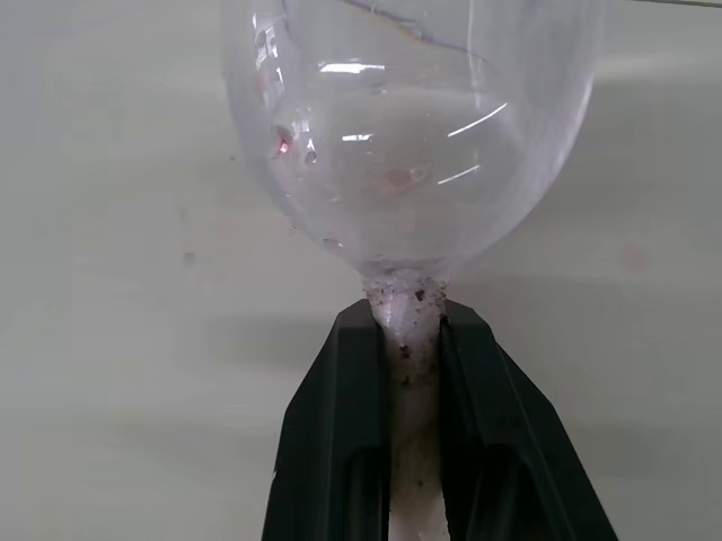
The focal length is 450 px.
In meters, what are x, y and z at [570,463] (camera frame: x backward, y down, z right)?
(-0.059, 0.026, 0.029)

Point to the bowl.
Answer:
(412, 136)

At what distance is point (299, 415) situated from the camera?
66 mm

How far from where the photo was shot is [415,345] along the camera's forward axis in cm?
7.6

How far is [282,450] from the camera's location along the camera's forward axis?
0.06 m

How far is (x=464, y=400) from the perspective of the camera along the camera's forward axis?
6.3cm

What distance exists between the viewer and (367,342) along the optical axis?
7.3cm

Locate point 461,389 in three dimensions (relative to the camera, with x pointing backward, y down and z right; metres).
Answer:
(-0.064, 0.017, 0.015)

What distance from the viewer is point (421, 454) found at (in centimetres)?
7.6

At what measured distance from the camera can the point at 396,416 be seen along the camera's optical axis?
7.6 cm

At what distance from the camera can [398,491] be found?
75mm
